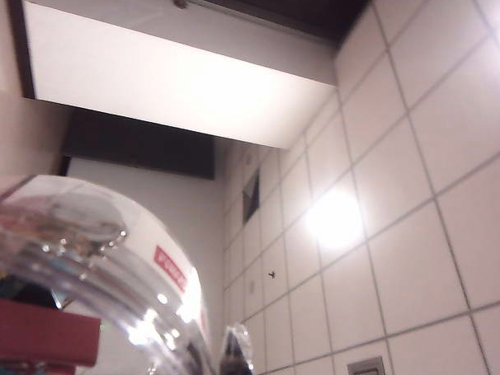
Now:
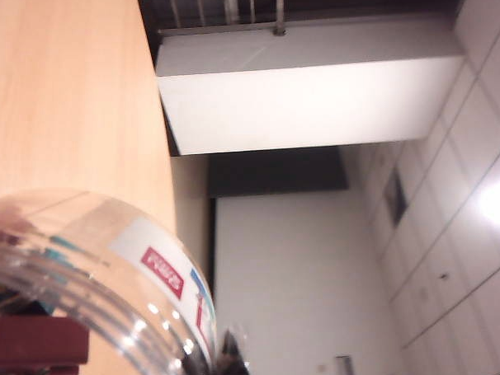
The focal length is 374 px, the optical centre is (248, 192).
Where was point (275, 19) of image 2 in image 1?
out of view
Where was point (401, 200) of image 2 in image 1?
[255, 200]
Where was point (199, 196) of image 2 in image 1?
[50, 150]
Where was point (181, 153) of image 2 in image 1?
[38, 97]
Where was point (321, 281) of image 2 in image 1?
hidden
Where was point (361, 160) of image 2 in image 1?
[231, 155]
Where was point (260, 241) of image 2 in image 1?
hidden
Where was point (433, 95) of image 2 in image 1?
[302, 113]
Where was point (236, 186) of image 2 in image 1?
[99, 148]
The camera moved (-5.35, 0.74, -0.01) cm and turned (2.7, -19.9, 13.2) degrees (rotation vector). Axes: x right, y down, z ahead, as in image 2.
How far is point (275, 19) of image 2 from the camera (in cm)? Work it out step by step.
Same point in image 1: out of view, so can't triangulate
Depth ≈ 308.8 cm
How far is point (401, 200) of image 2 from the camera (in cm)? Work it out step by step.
Same point in image 1: (255, 200)
Lens distortion: small
Corrected for the turn = (255, 200) rotated by (-2.7, 19.9, -13.2) degrees = (394, 201)
Disparity in x = 394 - 401 = -7 px, too small to triangulate
Depth ≈ 412.9 cm
